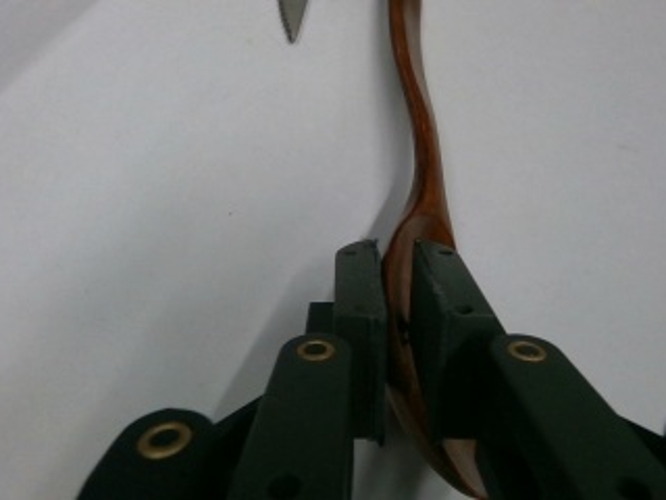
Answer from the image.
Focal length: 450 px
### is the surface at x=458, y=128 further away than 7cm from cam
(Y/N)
Y

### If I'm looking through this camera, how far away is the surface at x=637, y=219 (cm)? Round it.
14cm

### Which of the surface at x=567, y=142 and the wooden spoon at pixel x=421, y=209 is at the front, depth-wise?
the wooden spoon at pixel x=421, y=209

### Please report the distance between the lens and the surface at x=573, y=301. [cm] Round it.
13cm

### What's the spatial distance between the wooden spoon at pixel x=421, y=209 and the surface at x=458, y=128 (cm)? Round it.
6cm

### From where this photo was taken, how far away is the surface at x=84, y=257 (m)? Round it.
0.13m

